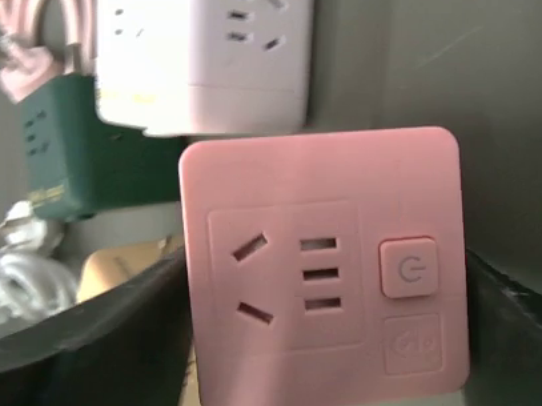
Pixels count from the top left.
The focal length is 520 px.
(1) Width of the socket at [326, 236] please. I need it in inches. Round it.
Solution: 2
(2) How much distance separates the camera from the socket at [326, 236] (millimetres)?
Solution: 107
